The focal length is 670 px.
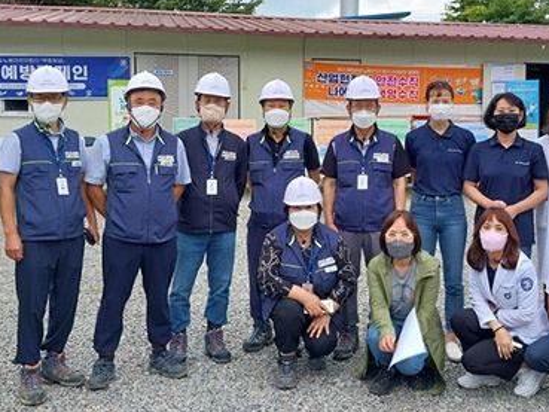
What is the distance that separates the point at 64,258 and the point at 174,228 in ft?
1.94

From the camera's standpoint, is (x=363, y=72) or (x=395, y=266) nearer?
(x=395, y=266)

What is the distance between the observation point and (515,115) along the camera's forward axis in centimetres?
388

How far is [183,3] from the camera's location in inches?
803

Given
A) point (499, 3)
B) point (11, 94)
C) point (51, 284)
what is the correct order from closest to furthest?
point (51, 284) → point (11, 94) → point (499, 3)

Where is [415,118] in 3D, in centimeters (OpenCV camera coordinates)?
(245, -152, 1134)

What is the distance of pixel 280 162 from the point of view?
4.10 metres

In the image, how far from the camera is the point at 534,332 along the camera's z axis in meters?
3.47

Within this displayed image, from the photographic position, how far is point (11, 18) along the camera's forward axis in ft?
33.4

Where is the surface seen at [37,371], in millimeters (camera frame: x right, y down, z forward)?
(-1212, 849, 3568)

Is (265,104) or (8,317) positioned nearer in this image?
(265,104)

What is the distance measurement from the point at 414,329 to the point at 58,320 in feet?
6.16

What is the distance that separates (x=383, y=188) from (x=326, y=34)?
7283 millimetres

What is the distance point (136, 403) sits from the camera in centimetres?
350

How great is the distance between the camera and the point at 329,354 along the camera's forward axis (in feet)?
13.3

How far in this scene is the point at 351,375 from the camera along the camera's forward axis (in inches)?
150

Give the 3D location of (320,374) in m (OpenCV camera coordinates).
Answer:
(0.27, 0.97, 3.86)

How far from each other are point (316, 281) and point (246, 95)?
764 centimetres

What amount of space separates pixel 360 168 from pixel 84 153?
159cm

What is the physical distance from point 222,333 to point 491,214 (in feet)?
6.04

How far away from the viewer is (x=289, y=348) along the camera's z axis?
12.1ft

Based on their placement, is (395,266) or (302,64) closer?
(395,266)

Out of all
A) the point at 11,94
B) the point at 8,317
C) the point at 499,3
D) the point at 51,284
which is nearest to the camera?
the point at 51,284
